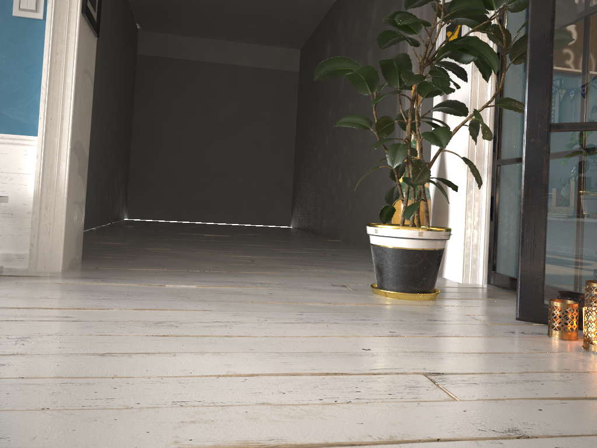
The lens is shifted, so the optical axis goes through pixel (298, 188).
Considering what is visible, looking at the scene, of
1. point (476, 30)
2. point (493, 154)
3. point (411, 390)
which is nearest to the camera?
point (411, 390)

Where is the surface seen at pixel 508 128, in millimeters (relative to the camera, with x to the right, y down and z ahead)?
(1067, -306, 2627)

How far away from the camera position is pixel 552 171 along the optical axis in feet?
5.59

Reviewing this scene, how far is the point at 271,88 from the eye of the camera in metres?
8.63

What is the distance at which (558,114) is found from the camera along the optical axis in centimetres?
171

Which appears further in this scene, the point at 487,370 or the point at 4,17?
the point at 4,17

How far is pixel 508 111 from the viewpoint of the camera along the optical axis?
8.63 ft

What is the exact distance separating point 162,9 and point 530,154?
259 inches

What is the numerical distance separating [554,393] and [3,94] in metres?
2.36

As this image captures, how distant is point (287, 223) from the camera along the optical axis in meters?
8.63

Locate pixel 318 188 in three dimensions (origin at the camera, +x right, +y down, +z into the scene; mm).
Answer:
(268, 0, 6866)

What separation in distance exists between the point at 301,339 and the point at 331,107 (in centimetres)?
531

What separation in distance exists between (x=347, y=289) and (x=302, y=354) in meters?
1.08

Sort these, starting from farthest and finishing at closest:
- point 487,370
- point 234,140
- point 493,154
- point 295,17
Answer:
point 234,140 > point 295,17 > point 493,154 > point 487,370

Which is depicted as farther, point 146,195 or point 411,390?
point 146,195

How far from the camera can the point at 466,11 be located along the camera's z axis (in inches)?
85.3

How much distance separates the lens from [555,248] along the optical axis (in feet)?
5.54

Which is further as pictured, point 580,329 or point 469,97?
point 469,97

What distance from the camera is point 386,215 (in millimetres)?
2336

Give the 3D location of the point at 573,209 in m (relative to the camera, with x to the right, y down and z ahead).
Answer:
(0.89, 0.07, 1.67)

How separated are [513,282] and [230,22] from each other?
622 centimetres

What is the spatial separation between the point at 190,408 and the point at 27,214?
178 cm

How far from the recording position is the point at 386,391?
1008mm
